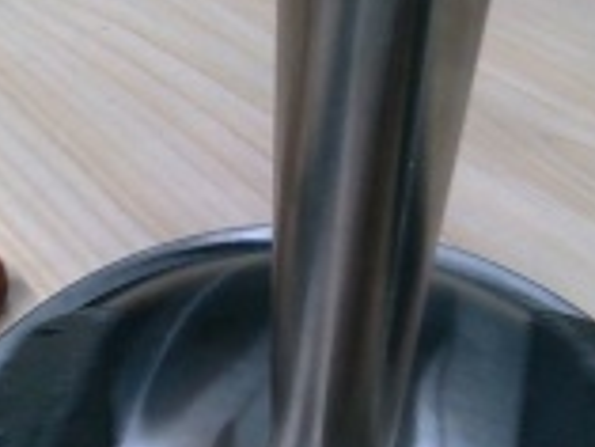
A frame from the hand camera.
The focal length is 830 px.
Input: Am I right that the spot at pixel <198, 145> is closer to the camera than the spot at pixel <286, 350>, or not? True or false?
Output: false
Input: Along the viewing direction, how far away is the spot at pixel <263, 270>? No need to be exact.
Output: I'd estimate 170mm.
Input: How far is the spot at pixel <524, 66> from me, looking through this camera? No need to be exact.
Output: Close to 253mm.
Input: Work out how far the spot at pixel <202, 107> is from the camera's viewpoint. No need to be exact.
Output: It's 230mm away.
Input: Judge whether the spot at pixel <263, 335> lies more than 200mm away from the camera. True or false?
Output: false
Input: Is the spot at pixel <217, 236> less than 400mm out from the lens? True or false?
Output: true
